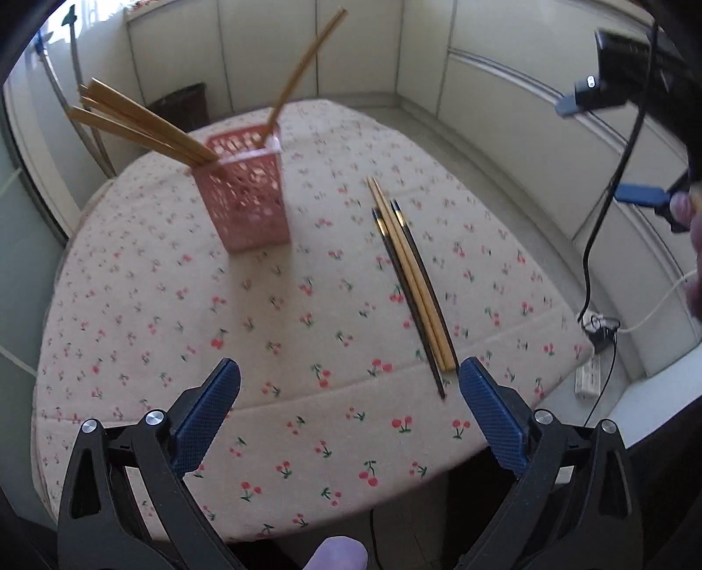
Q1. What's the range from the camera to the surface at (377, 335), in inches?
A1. 8.1 inches.

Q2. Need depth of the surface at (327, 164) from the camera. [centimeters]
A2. 34.5 centimeters.

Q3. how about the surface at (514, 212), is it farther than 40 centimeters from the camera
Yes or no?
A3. Yes.

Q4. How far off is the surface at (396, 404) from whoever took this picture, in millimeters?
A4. 175 millimeters.

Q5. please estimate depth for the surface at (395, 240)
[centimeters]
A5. 25.7 centimeters.

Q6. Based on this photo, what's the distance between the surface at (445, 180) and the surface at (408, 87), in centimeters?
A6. 107.0 centimeters.

